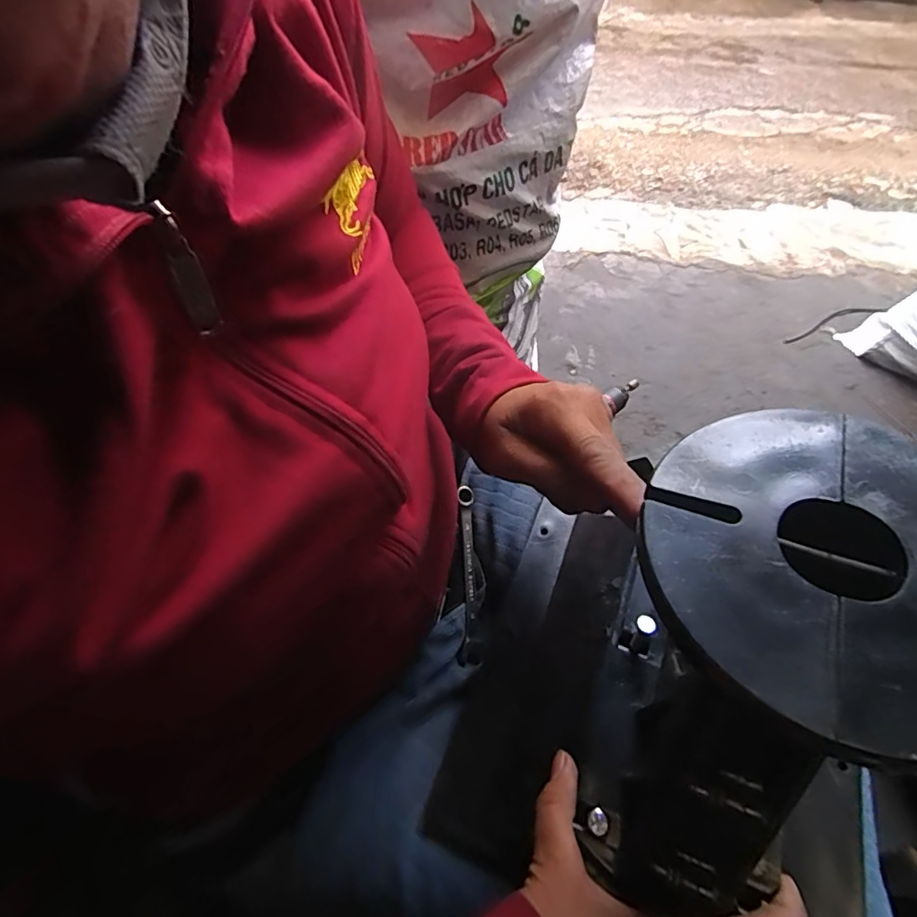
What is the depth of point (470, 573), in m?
0.416
